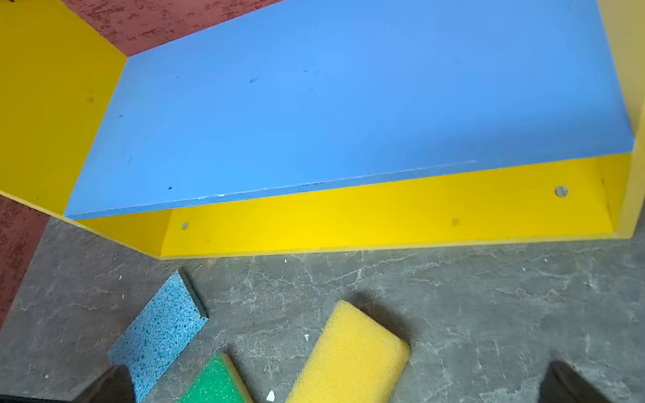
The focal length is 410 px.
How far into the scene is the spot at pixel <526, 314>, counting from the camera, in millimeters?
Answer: Around 332 millimeters.
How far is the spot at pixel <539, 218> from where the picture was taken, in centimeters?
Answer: Roughly 34.0 centimeters from the viewpoint.
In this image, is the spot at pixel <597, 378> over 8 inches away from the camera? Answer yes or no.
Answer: Yes.
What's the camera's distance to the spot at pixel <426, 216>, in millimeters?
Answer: Close to 388 millimeters.
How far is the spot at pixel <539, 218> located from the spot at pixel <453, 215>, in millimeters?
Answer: It's about 70 millimeters.
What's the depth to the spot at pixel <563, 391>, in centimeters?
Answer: The camera is 9.0 centimeters from the spot at pixel <563, 391>.
